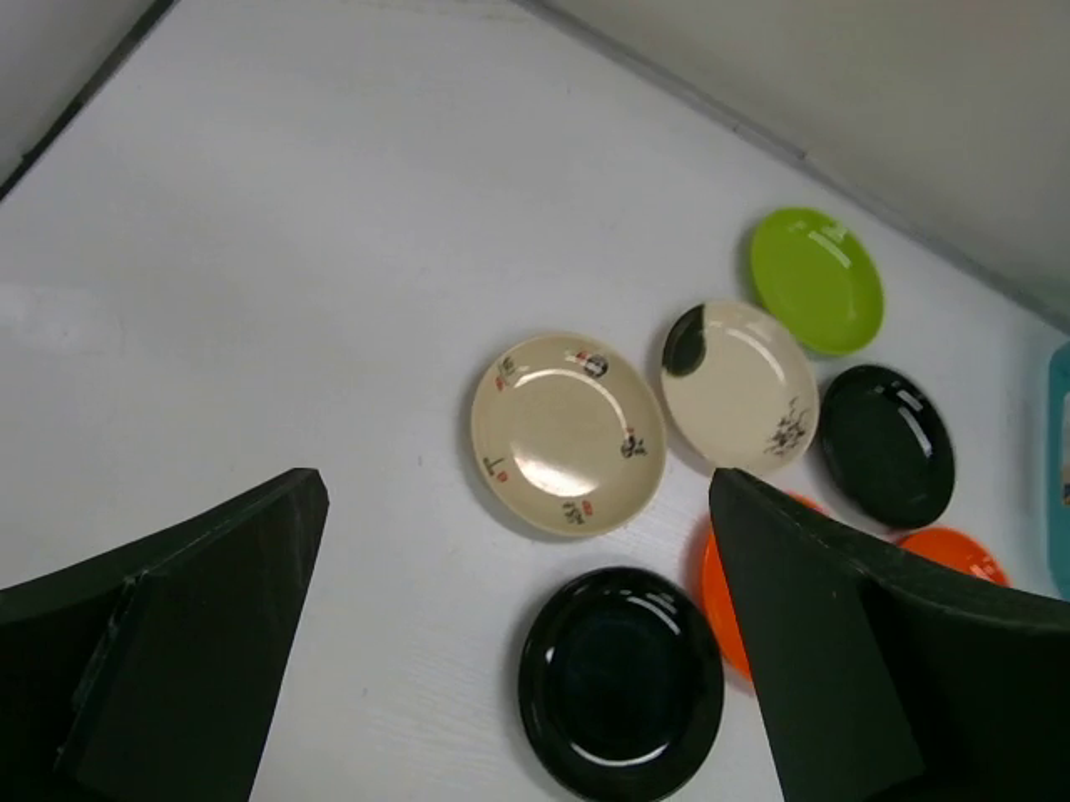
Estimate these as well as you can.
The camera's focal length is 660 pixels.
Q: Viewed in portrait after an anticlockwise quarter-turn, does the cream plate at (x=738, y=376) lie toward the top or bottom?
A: Top
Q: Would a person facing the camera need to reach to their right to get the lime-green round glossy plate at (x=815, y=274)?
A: No
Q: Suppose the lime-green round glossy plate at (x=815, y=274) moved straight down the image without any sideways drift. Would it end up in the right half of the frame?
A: Yes
